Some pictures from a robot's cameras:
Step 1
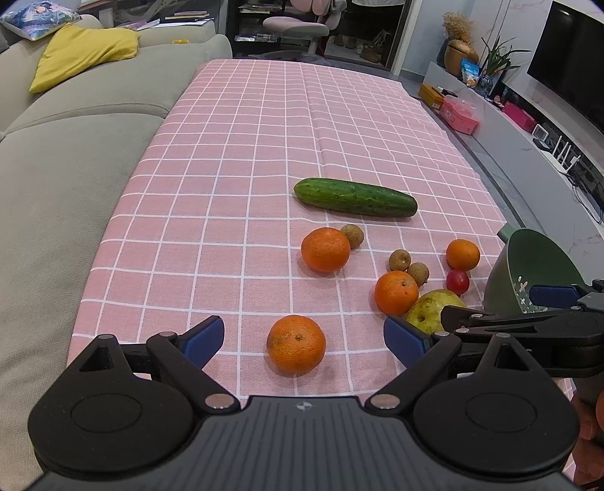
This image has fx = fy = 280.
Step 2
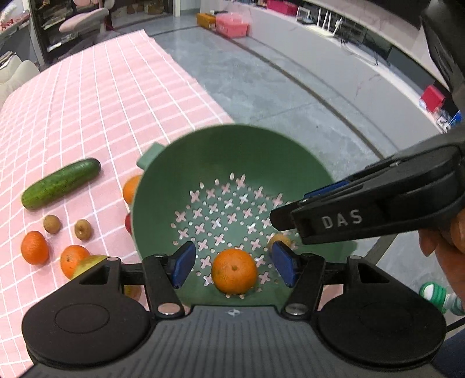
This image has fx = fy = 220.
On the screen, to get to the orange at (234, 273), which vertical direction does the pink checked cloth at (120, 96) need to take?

down

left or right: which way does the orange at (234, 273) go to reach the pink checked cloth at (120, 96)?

left

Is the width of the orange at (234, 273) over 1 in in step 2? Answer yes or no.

yes

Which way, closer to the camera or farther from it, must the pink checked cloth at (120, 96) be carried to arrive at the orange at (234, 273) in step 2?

closer

